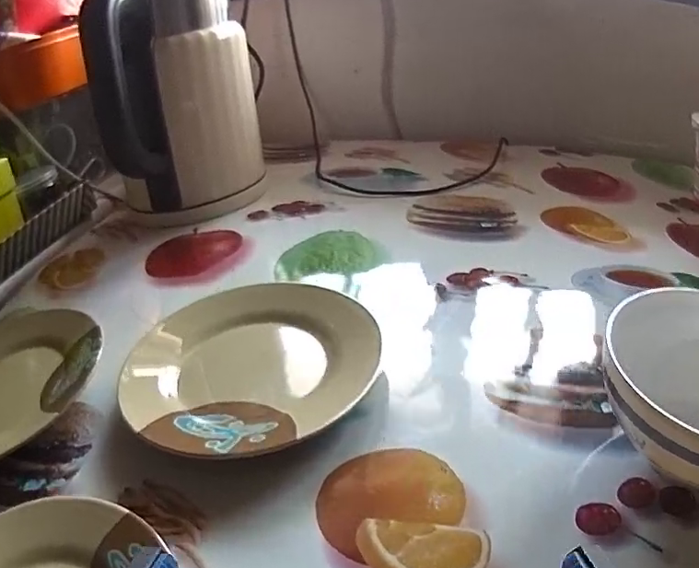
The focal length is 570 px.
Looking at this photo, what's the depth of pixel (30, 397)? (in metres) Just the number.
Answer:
0.308
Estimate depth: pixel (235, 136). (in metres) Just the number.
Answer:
0.511
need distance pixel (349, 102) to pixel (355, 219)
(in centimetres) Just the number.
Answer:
27.4
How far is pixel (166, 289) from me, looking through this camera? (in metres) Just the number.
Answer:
0.414
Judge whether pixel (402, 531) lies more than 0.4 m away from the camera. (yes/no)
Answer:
No
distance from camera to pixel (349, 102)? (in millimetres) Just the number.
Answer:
692
